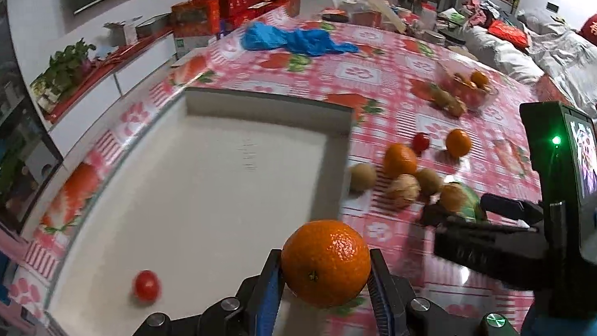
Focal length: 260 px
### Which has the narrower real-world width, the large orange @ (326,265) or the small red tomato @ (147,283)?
The small red tomato

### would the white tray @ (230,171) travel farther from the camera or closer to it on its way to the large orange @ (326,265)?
Closer

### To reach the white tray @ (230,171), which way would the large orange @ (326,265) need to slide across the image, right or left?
Left

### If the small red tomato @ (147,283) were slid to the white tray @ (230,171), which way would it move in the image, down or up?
Up

